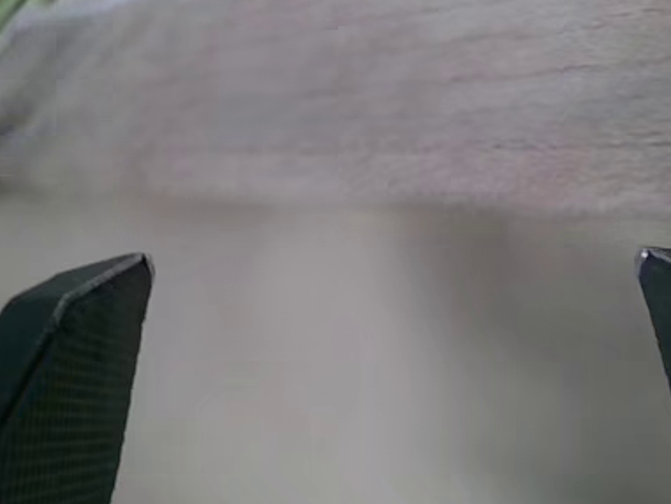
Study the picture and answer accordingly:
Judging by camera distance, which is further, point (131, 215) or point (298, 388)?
point (131, 215)

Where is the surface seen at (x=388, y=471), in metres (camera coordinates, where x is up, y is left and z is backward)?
(-0.044, -0.011, -0.141)

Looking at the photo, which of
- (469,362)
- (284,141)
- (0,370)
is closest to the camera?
(0,370)

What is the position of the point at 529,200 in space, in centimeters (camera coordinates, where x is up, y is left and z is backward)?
(1.0, -3.9, -13.9)

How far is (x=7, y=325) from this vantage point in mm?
71

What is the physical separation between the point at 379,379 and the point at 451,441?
0.075 ft

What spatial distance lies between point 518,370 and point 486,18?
8.6 cm

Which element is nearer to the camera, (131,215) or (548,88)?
(548,88)

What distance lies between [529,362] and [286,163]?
3.72 inches

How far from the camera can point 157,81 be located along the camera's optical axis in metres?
0.266

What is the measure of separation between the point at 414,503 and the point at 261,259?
0.077 meters

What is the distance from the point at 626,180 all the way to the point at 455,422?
0.055 m

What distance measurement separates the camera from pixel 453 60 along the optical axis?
0.167 meters

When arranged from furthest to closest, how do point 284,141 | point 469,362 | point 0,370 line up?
point 284,141 → point 469,362 → point 0,370

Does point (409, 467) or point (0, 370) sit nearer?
point (0, 370)

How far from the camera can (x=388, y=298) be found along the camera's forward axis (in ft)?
0.514

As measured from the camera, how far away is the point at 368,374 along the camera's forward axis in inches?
6.05

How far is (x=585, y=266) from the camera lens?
12.5cm

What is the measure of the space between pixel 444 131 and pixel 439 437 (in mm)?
68

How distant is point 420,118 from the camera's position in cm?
16.7

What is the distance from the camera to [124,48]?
0.298m

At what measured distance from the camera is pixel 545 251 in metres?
0.133

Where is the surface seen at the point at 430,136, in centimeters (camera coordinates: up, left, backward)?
(2.7, -2.2, -16.3)
